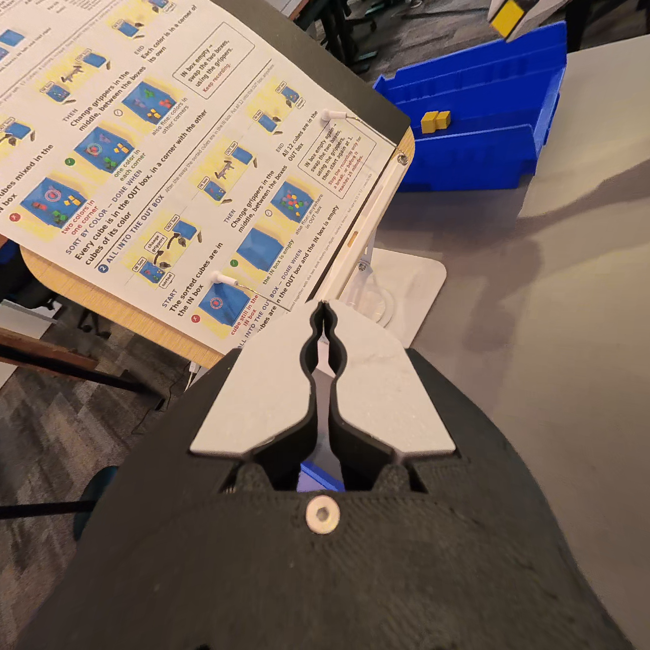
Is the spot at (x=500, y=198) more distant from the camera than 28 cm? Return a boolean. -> True
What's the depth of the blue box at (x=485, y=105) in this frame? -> Roughly 48.8 cm.
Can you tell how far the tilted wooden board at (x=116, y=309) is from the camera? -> Roughly 20.8 cm.
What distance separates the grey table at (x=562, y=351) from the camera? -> Roughly 29.6 cm.
